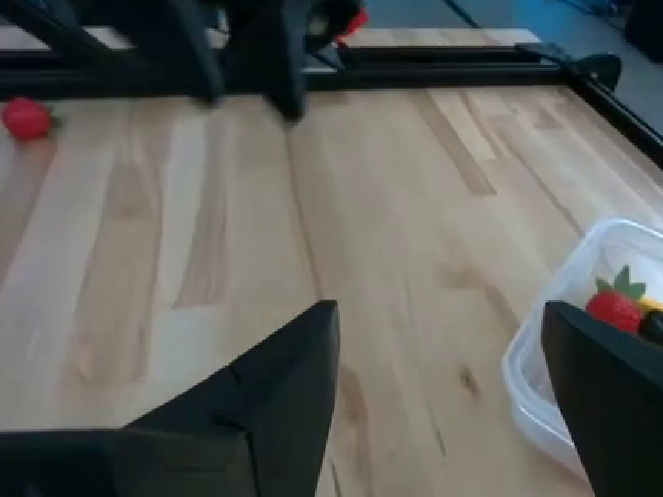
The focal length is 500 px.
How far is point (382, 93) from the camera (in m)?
0.551
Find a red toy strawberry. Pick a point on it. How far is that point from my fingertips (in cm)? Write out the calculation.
Where the fingertips would meet: pixel (455, 319), depth: about 10.9 cm
Red toy strawberry: pixel (28, 117), depth: about 40.5 cm
Ahead = object depth - fingertip depth = 40.5 - 10.9 = 29.6 cm
Right of the fingertips: about -32.0 cm
Down from the fingertips: about -11.4 cm
Straight-line distance = sqrt(ahead^2 + right^2 + down^2) = sqrt(29.6^2 + (-32.0)^2 + (-11.4)^2) = 45.1 cm
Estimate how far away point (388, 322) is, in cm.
31.1
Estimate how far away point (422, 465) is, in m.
0.246
